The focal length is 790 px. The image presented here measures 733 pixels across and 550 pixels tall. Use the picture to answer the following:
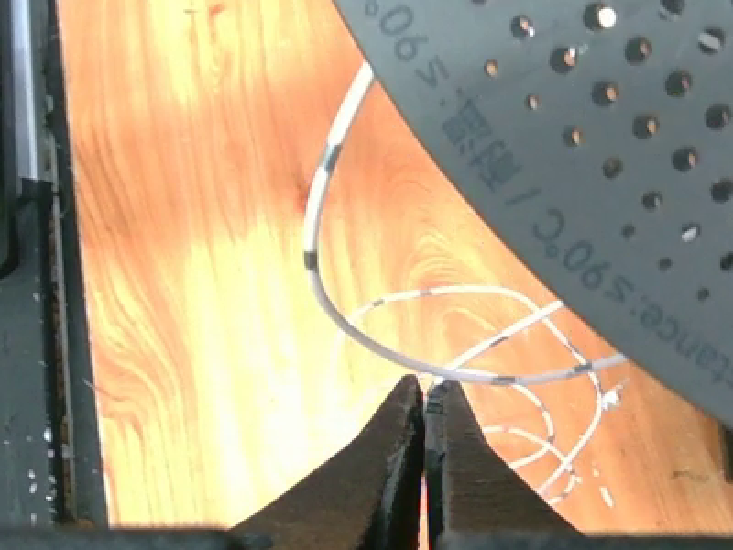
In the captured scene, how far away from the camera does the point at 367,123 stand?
15.96 inches

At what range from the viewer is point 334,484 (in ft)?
0.31

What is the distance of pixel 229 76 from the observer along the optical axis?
0.43 metres

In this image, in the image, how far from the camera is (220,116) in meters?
0.42

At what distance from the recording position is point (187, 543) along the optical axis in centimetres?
3.5

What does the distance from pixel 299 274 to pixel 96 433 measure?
11.8 centimetres

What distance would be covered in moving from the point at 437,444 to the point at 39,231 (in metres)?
0.36

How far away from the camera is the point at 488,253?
0.37 m

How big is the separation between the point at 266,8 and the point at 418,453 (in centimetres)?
37.9

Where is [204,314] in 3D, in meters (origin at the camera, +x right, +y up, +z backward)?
(-0.075, -0.019, -0.384)

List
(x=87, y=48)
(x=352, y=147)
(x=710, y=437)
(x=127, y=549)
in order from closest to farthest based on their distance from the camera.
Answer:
(x=127, y=549), (x=710, y=437), (x=352, y=147), (x=87, y=48)

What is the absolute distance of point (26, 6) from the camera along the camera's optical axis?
0.47 m

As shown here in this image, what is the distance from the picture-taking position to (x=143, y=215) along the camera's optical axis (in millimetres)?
410

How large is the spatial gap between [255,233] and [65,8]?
0.19 m

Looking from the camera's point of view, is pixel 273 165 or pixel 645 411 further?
pixel 273 165

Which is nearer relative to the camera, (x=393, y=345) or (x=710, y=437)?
(x=710, y=437)

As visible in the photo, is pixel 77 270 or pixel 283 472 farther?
pixel 77 270

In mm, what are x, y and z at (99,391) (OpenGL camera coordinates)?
(-121, -54, -380)

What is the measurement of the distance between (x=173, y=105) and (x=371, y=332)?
16.8 centimetres

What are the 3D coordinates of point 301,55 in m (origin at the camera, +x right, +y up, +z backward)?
(-0.033, 0.116, -0.428)

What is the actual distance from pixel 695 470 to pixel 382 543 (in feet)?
0.92

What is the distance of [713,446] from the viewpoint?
0.32 meters

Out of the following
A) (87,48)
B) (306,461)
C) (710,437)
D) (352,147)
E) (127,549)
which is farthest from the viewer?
(87,48)
